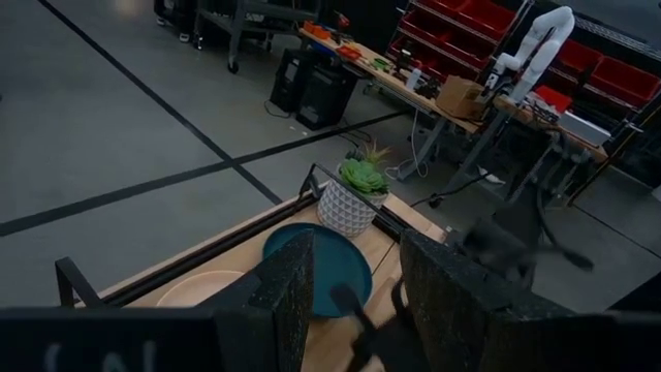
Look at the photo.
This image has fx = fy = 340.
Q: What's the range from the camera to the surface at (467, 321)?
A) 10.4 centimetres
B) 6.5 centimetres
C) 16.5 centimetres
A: B
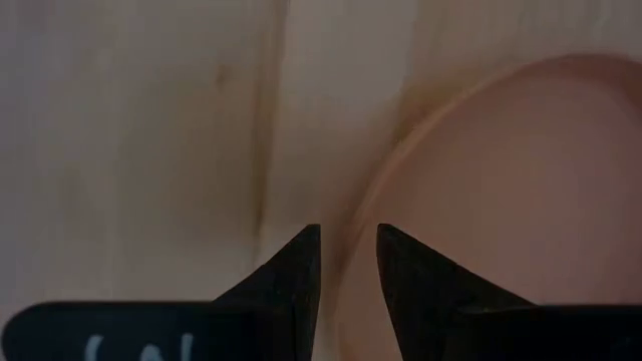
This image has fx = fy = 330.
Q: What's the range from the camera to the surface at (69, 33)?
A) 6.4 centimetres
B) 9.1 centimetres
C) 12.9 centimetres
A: B
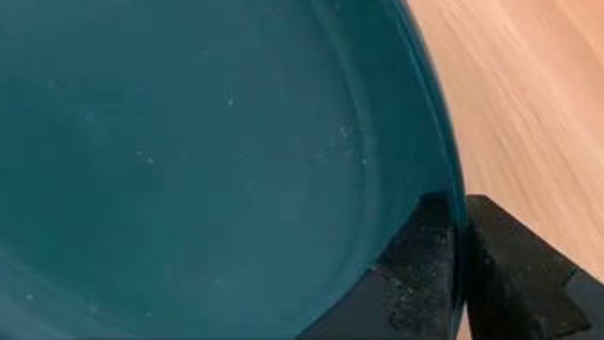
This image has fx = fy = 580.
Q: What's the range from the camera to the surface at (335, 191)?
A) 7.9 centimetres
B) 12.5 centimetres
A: B
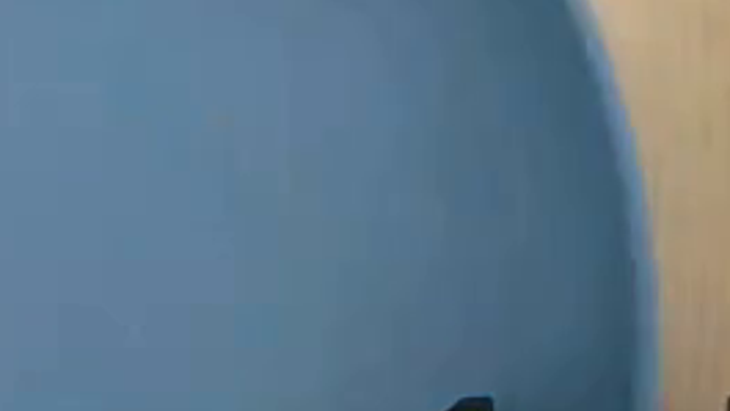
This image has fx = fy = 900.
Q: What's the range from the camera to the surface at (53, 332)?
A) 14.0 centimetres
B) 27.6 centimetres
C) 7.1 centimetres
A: A
